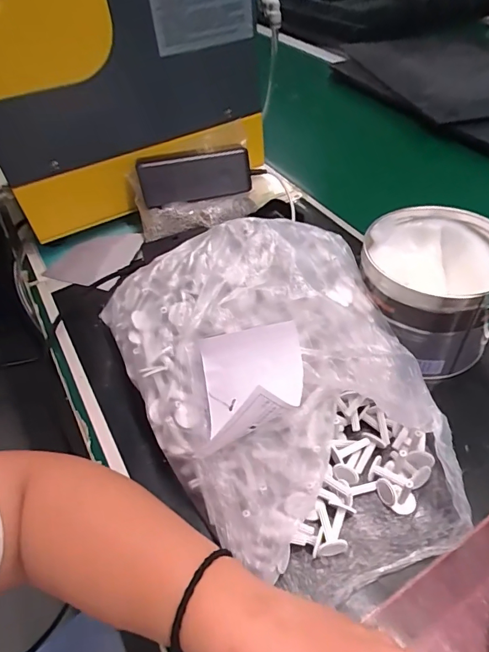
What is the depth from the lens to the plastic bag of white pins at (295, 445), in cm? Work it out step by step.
Opposite edges: (194, 236), (378, 580)
True size across the line of sight ≈ 30.1 cm
Size in pixels = sqrt((378 - 194)^2 + (580 - 236)^2) = 390 px
Focal length ≈ 430 px
Depth = focal length * true size / size in pixels = 430 * 30.1 / 390 = 33.2 cm
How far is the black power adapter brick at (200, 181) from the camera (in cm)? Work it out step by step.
Opposite edges: (139, 185), (250, 170)
True size across the line of sight ≈ 13.2 cm
Size in pixels = sqrt((250 - 139)^2 + (185 - 170)^2) = 112 px
Depth = focal length * true size / size in pixels = 430 * 13.2 / 112 = 50.7 cm
